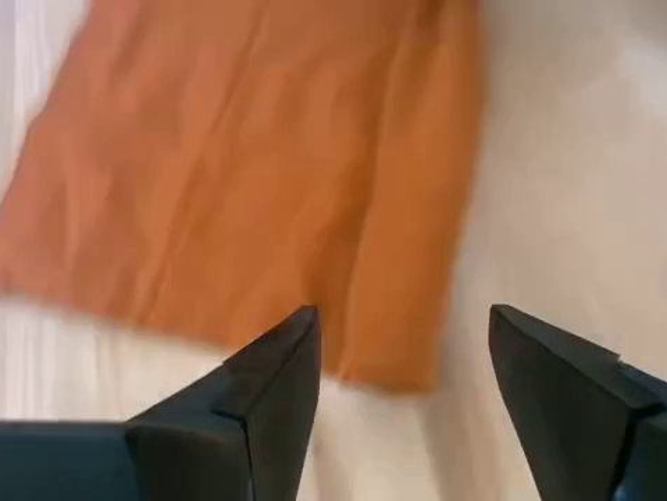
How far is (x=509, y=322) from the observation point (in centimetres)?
9.2

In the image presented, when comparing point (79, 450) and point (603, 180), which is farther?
point (603, 180)

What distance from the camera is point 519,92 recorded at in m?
0.214

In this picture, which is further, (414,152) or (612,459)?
(414,152)

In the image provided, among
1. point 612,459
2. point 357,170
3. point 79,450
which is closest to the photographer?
point 79,450

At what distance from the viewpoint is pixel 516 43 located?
0.727 ft

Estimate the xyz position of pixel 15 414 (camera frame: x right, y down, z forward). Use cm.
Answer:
(-14.2, 7.3, 20.9)

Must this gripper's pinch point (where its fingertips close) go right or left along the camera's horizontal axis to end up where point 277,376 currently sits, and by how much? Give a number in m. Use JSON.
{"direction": "left", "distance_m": 0.026}

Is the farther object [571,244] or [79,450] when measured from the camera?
[571,244]

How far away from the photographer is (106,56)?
0.848ft

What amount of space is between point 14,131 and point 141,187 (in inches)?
3.36

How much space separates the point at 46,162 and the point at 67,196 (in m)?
0.026

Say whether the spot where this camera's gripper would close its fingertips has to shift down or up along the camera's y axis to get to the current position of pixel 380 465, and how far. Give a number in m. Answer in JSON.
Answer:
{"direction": "down", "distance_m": 0.066}

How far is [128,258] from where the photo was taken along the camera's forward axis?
222mm

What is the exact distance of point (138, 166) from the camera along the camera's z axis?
0.235m

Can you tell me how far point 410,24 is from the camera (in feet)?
0.756

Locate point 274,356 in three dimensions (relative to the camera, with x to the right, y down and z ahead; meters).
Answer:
(-0.010, 0.018, 0.077)

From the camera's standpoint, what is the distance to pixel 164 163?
0.234 m

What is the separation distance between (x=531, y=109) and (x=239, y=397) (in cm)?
20.2

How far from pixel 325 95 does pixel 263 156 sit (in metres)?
0.045

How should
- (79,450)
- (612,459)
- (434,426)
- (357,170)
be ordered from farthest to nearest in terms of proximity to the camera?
(357,170), (434,426), (612,459), (79,450)

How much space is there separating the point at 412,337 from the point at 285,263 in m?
0.066

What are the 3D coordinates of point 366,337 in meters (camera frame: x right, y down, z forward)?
(0.014, 0.037, 0.192)

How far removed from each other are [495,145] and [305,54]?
0.361 feet

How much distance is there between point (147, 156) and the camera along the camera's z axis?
23.6 cm

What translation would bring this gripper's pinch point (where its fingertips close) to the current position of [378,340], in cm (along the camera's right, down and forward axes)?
(0.2, 1.8, 8.3)

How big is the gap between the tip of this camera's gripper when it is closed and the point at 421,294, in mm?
88
